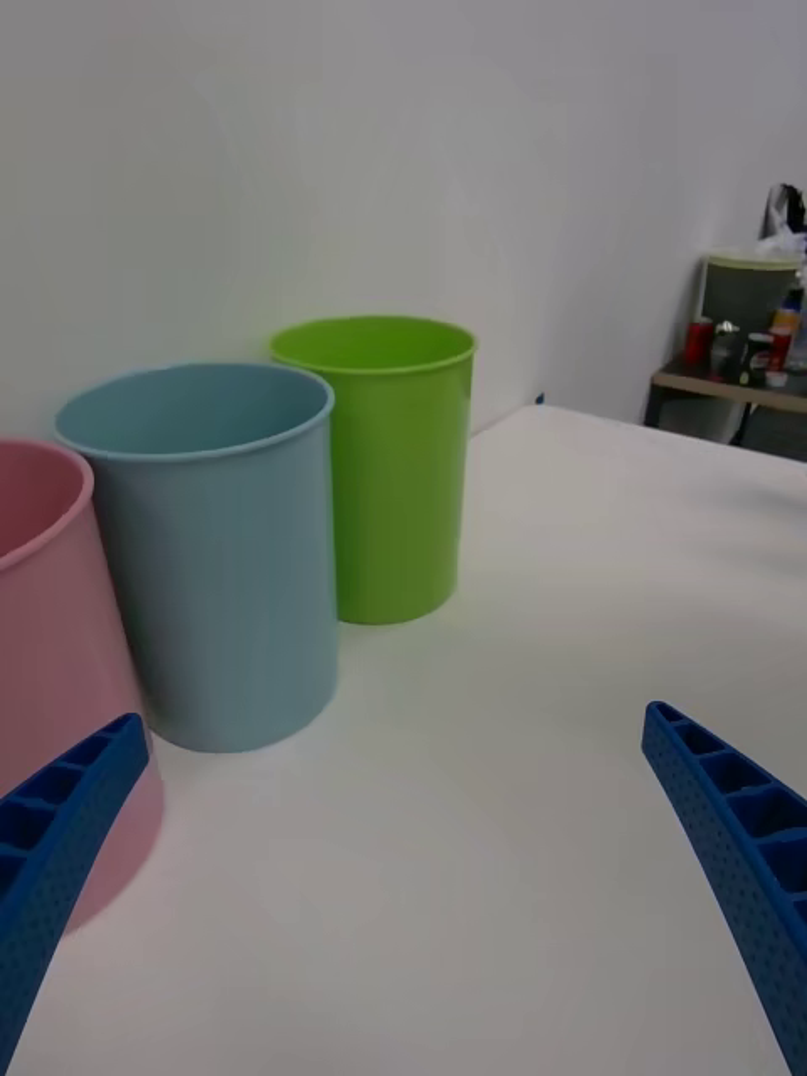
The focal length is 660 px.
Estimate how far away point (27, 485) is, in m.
0.348
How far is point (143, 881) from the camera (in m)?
0.371
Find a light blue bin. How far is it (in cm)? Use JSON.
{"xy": [221, 555], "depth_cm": 36.7}
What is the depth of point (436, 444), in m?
0.500
